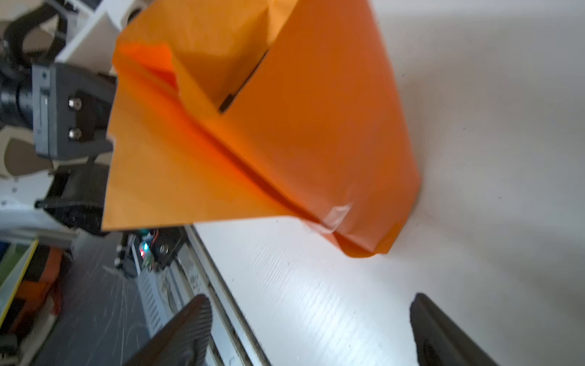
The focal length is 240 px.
the paper @ (311, 127) depth from viewpoint = 0.10m
further back: point (485, 153) or point (78, 361) = point (78, 361)
distance camera to point (482, 191) = 0.19m
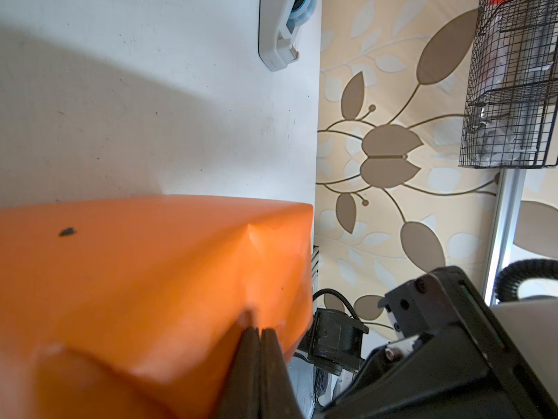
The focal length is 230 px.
point (506, 160) depth from viewpoint = 0.41m
further back: point (361, 230) or point (293, 56) = point (361, 230)
distance camera to point (497, 45) = 0.41m
